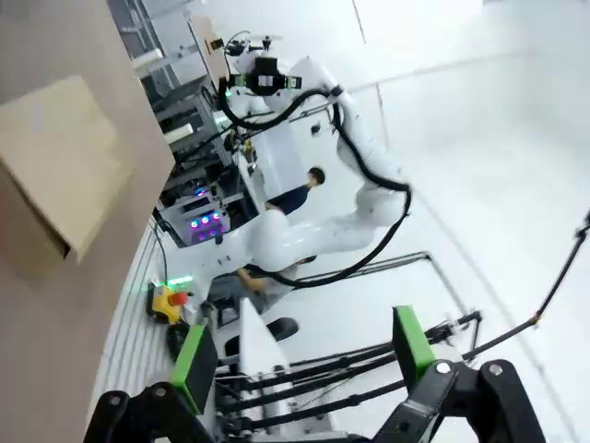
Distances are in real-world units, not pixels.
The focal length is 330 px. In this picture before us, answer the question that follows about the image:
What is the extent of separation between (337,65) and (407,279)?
2511 millimetres

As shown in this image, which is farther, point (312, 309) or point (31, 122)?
point (312, 309)

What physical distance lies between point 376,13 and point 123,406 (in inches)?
163.42

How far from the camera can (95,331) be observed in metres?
0.41

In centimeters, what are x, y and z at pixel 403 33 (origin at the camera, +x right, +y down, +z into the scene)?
(128.1, -229.7, 338.3)

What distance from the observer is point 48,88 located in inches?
12.35

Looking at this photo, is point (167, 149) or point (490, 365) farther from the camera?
point (167, 149)

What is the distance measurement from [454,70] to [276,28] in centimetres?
233.3

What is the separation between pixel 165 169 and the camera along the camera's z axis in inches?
34.09

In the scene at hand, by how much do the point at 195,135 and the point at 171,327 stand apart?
1.73 meters

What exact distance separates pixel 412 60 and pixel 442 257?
94.74 inches

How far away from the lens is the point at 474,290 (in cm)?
260.2

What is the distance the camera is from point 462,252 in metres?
2.95

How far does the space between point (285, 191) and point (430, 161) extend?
2.59 metres

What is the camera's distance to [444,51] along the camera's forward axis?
11.510 feet

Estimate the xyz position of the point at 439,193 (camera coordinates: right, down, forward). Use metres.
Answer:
(1.688, -0.394, 3.678)

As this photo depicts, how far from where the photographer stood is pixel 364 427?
2.00 m

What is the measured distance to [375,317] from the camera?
2688 millimetres

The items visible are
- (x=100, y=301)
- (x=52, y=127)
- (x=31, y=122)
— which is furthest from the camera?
(x=100, y=301)

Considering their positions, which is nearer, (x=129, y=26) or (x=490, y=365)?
(x=490, y=365)

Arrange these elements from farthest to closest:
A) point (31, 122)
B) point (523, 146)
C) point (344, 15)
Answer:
point (523, 146), point (344, 15), point (31, 122)

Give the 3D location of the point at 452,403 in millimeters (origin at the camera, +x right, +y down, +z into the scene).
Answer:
(51, 58, 90)

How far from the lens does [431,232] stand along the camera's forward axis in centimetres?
326.2
